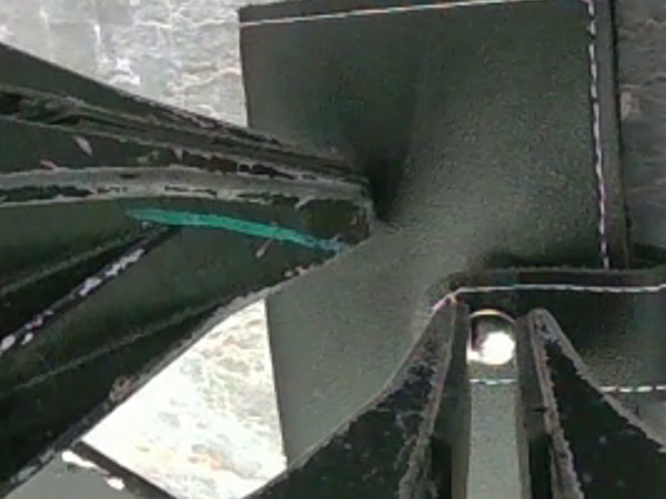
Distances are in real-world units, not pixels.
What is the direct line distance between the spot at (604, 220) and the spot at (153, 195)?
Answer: Looks like 6.6 centimeters.
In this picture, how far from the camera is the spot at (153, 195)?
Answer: It's roughly 13.9 centimeters from the lens.
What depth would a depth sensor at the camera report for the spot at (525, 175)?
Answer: Estimated at 15.3 centimeters.
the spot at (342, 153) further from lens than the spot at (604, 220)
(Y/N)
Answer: Y
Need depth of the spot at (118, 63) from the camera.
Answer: Depth: 22.7 centimeters.
